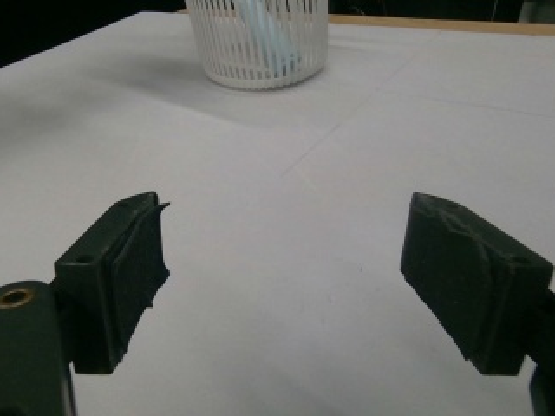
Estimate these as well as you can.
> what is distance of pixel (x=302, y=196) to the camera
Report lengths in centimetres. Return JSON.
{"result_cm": 22.0}
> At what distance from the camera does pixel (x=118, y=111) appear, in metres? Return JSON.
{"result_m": 0.338}
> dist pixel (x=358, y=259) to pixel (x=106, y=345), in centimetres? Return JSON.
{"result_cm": 13.2}
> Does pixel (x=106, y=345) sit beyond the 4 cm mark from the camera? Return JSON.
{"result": true}
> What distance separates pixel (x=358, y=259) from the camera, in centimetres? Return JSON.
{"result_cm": 18.1}
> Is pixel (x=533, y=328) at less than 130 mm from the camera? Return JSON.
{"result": true}
